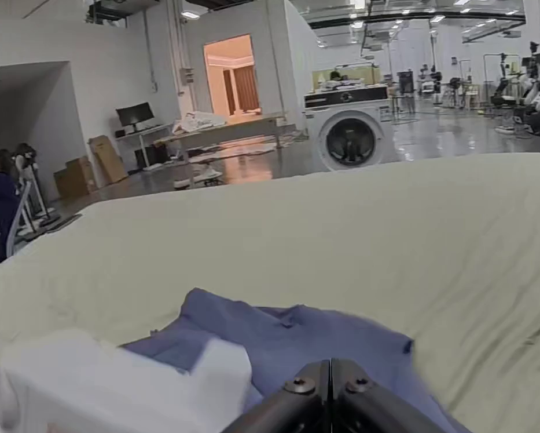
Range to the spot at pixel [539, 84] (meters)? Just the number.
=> 3.552
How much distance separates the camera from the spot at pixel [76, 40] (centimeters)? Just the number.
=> 487.5
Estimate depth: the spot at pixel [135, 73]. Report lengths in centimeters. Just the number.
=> 639.5
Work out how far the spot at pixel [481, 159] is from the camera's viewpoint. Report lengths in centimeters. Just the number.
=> 98.5
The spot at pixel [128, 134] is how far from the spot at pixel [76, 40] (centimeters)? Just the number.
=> 209.3
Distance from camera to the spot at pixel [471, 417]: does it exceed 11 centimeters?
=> yes
